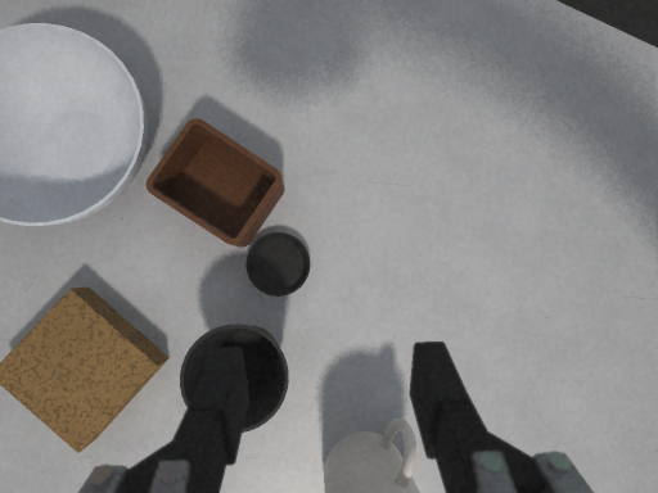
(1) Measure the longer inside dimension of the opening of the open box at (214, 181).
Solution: 0.09 meters
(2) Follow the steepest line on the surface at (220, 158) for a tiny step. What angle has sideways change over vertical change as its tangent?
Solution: 89 degrees
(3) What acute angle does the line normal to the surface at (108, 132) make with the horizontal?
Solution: 87 degrees
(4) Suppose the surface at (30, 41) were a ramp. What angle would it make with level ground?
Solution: 73 degrees
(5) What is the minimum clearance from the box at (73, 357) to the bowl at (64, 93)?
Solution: 0.06 meters
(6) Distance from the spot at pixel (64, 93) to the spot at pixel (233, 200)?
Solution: 0.20 meters
